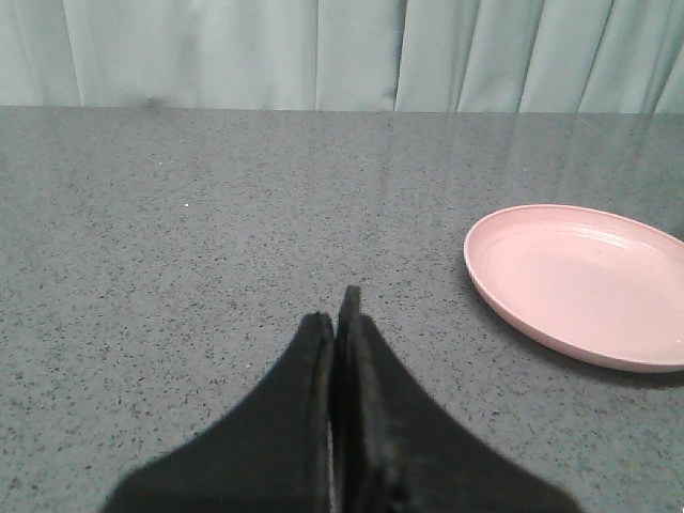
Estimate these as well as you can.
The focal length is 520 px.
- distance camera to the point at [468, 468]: 63 mm
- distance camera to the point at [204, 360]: 338 mm
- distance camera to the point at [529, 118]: 776 mm
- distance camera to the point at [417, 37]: 707 mm
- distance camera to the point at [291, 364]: 94 mm
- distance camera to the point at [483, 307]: 396 mm
